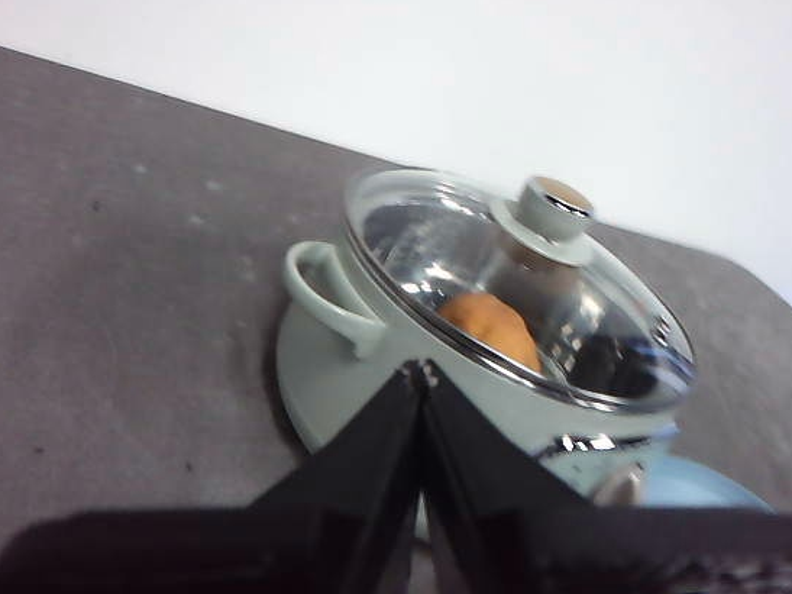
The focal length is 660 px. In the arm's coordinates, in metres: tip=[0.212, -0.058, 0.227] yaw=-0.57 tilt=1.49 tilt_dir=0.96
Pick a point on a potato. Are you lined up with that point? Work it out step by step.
Potato: pixel (491, 323)
Spot straight below the gripper: below the picture
Error right in the picture ≈ 0.100 m
Error up in the picture ≈ 0.250 m
Picture right, in the arm's axes = (cos(yaw), sin(yaw)) = (cos(-0.57), sin(-0.57)) = (0.842, -0.540)
Picture up, in the arm's axes = (-sin(yaw), cos(yaw)) = (0.540, 0.842)
Move = error right × picture right + error up × picture up = 0.100 × (0.842, -0.540) + 0.250 × (0.540, 0.842) = (0.219, 0.156) m
Target = tip + move = (0.212, -0.058) + (0.219, 0.156) = (0.431, 0.098) m
Distance to move = √(0.219² + 0.156²) = 0.269 m
Lined up (within 0.02 m)? 0.269 ≥ 0.02, so no
